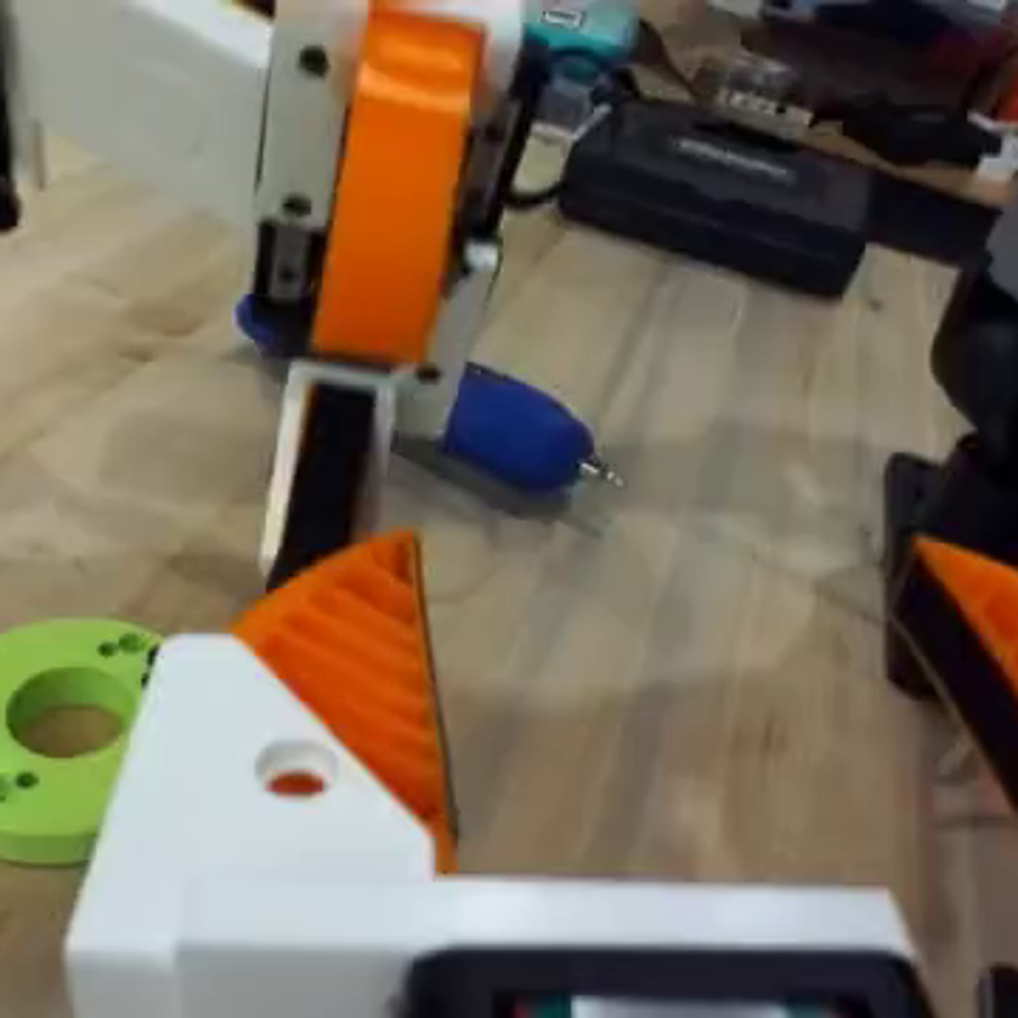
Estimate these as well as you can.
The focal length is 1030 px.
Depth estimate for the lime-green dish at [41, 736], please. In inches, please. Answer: About 13.1 inches.
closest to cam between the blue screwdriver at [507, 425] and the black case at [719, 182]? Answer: The blue screwdriver is closer.
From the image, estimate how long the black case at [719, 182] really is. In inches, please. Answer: 8.2 inches, roughly.
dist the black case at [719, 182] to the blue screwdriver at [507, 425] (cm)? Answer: Around 36.1 centimeters, point to point.
